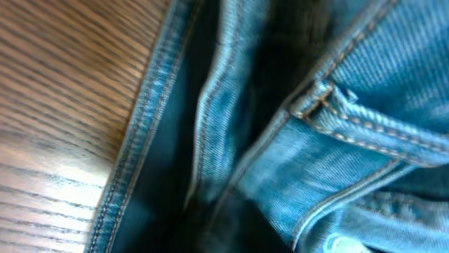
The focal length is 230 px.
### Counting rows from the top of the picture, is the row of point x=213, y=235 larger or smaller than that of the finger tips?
Larger.

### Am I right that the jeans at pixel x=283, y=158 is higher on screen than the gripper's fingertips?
Yes.

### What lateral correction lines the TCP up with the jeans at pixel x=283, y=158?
2.4 centimeters to the right.

